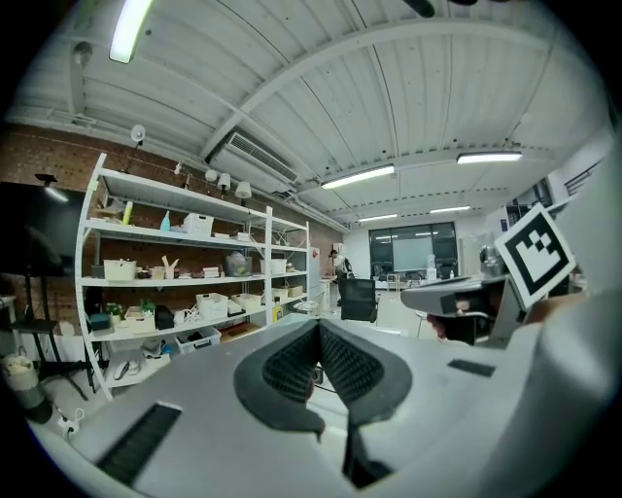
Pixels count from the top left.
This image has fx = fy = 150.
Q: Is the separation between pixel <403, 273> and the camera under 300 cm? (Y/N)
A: N
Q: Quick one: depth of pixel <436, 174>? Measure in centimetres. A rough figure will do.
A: That's 235 cm.
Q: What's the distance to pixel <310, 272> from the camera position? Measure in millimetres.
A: It's 2961 mm away.
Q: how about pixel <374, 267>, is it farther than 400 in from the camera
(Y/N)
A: N
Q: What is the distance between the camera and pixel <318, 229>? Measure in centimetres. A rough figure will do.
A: It's about 459 cm away.
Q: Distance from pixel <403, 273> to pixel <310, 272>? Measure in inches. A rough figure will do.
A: Roughly 165 in.
